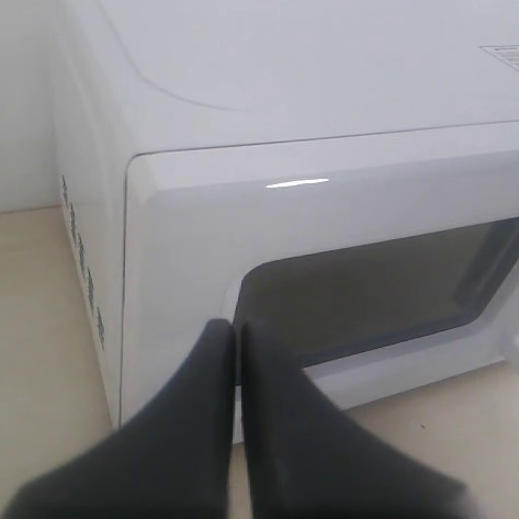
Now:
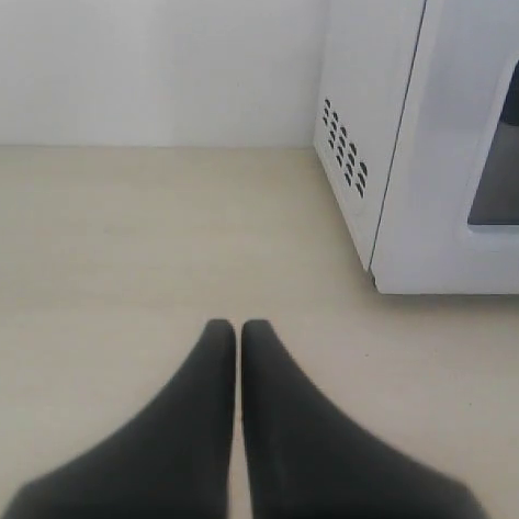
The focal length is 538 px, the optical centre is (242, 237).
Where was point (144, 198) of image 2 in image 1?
out of view
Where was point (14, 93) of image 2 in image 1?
out of view
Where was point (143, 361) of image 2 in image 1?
out of view
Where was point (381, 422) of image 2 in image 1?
out of view
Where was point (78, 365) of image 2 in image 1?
out of view
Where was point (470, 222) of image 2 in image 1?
hidden
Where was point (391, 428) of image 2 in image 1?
out of view
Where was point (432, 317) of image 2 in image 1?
hidden
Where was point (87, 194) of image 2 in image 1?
out of view
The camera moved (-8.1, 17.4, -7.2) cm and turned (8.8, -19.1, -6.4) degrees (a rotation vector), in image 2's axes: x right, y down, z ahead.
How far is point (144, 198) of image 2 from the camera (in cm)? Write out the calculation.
Match in image 1: out of view, so can't triangulate
Estimated depth ≈ 58.2 cm
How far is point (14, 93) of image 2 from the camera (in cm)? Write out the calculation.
Match in image 1: out of view, so can't triangulate
Estimated depth ≈ 63.1 cm
